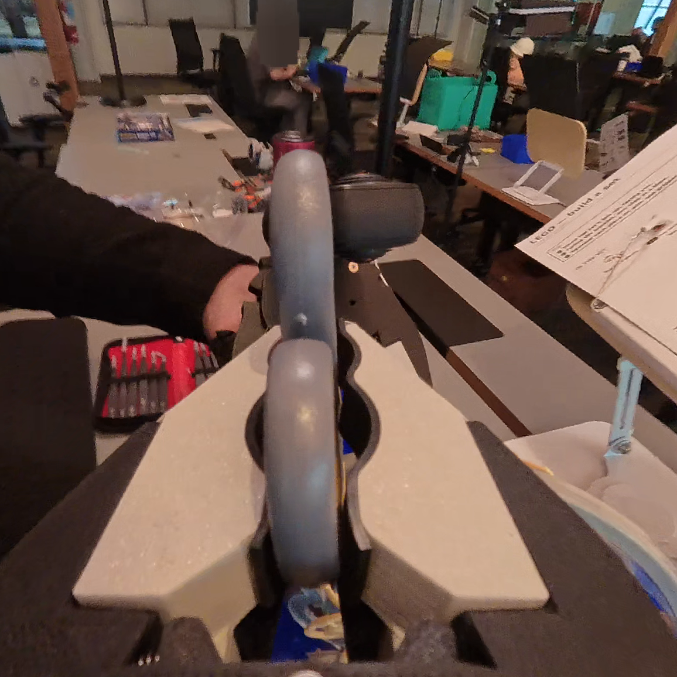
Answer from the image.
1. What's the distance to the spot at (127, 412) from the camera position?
0.486 m
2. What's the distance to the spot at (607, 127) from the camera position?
4.385 m
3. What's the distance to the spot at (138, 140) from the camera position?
1.981 m
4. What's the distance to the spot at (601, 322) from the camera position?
0.409 m
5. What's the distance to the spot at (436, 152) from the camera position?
2.843 m
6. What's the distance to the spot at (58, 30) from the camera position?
4.233 m
